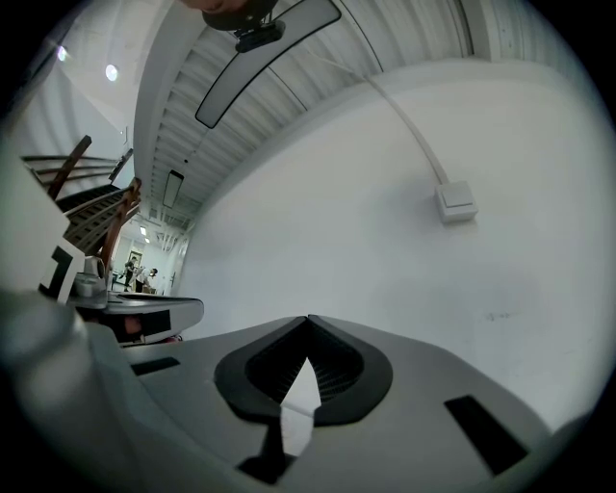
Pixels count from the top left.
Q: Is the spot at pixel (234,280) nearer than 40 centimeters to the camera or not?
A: No
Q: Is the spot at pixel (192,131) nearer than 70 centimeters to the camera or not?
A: No
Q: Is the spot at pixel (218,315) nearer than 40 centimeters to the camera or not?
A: No
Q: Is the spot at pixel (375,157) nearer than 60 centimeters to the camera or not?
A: Yes
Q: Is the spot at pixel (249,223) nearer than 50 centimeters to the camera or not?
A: No
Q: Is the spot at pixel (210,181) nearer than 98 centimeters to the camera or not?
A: No
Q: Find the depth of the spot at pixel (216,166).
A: 163.9 centimeters
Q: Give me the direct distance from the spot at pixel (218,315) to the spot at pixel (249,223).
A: 59.9 centimeters
